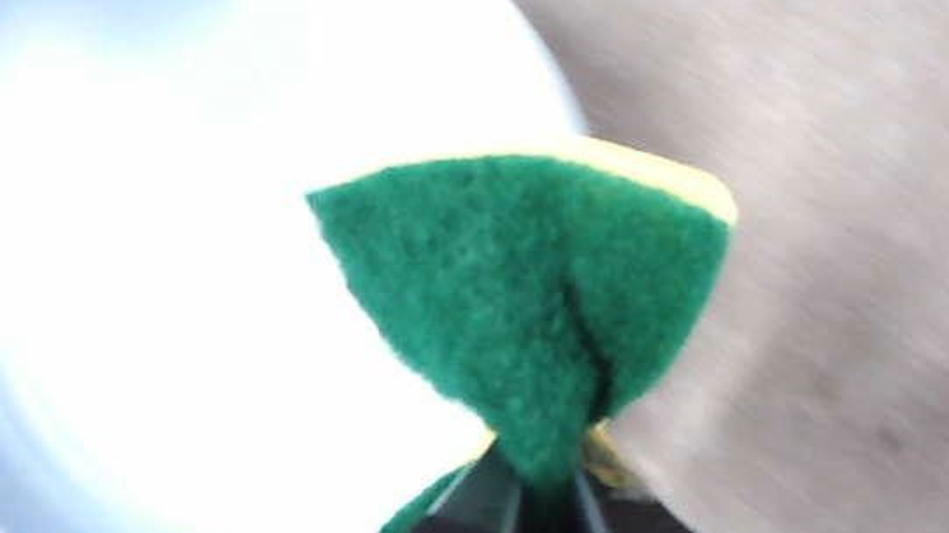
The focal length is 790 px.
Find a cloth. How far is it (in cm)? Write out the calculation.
Pixel: (523, 293)
Opposite edges: (445, 158), (664, 373)
Size in the image = √((664 − 445)² + (373 − 158)²) = 307 px
Actual size ≈ 4.5 cm
Depth = focal length × actual size / size in the image = 790 × 4.5 / 307 = 11.6 cm
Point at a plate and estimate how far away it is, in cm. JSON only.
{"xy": [200, 293], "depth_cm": 24.1}
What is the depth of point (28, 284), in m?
0.24
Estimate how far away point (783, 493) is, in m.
0.25
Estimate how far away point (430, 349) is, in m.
0.11
